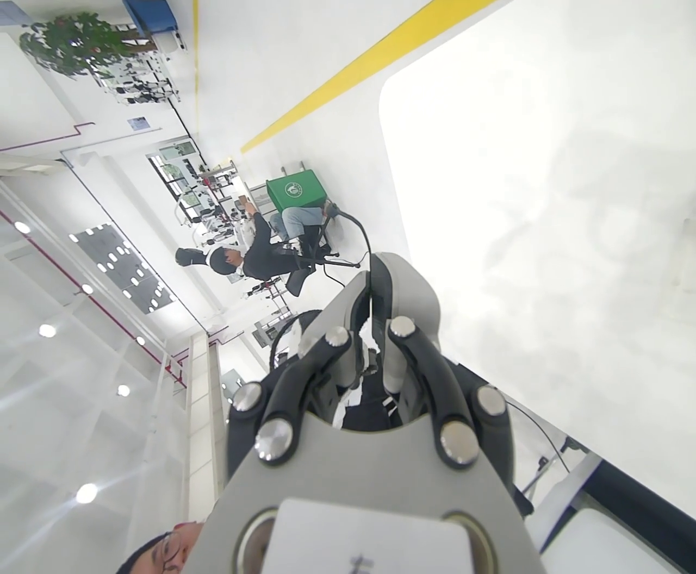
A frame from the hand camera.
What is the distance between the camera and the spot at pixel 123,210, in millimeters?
I'd say 5534 mm.
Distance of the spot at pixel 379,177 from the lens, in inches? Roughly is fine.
The depth is 60 in.
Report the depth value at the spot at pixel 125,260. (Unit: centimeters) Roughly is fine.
Estimated at 569 cm.
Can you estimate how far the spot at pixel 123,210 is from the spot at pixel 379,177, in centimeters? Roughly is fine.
It comes to 697 cm.
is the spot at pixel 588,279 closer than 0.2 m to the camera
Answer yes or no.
No
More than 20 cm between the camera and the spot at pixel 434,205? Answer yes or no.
Yes
